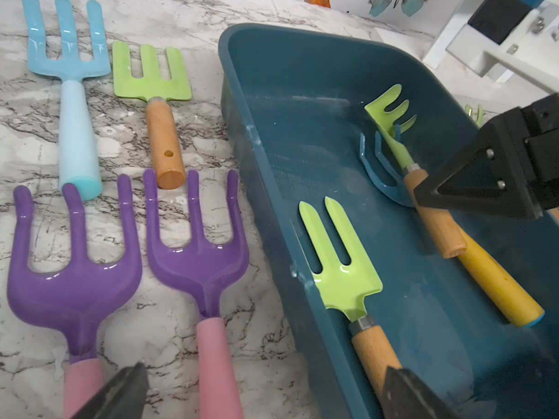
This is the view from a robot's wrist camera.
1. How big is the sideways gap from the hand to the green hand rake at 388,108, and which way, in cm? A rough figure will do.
14 cm to the right
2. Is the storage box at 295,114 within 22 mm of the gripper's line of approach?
nope
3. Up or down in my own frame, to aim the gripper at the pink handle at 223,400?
down
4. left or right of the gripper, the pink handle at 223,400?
left
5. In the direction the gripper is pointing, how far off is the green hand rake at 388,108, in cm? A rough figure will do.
30 cm
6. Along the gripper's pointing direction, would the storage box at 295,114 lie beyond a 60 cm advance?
nope
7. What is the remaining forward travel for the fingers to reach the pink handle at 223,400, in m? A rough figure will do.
0.04 m
